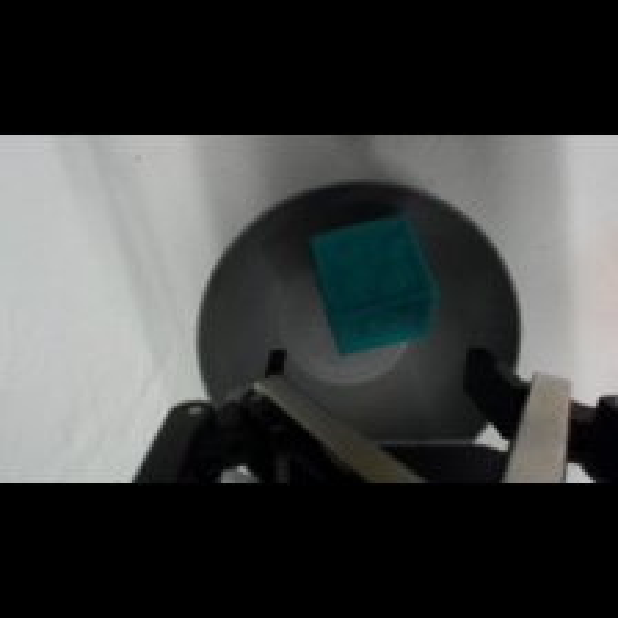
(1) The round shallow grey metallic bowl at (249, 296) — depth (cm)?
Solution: 21.2 centimeters
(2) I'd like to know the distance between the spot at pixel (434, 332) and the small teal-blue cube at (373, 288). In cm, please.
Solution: 8.6 centimeters
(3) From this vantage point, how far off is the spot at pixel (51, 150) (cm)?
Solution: 21.9 centimeters
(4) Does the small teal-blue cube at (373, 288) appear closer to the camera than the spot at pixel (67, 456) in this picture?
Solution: yes
